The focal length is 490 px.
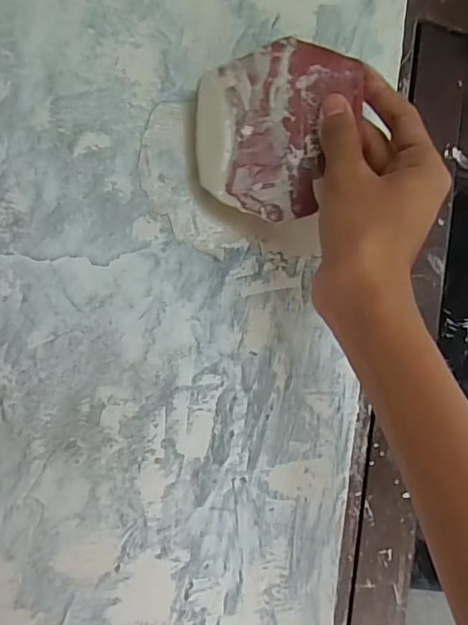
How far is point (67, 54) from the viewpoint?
27.6cm

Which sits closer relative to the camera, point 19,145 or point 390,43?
point 19,145

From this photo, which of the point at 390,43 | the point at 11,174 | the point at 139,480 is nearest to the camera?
the point at 11,174

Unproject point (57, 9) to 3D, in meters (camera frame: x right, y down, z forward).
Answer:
(-0.098, -0.168, 0.273)

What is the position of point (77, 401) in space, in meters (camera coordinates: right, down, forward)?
(-0.090, 0.051, 0.284)

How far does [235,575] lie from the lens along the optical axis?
1.045ft

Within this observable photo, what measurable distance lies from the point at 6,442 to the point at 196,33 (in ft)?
0.868

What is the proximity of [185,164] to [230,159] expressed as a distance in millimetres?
32

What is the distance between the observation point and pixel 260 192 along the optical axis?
28.8 centimetres

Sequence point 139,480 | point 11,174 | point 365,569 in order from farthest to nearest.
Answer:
point 365,569
point 139,480
point 11,174

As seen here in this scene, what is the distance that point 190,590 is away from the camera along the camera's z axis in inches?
12.17

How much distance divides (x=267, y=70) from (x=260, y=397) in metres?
0.199

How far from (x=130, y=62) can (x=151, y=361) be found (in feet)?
0.581

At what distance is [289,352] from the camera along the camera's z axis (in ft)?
1.078

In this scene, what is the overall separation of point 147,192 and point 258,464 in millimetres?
187

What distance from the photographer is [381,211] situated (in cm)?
23.7

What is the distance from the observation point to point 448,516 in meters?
0.215

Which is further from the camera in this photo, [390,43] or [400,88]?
[400,88]

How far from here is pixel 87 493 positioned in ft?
0.942

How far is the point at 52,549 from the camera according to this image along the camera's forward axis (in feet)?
0.925

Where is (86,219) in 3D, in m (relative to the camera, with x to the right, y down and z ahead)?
(-0.085, -0.054, 0.283)

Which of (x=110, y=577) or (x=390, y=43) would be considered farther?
(x=390, y=43)

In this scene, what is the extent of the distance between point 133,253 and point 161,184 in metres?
0.045
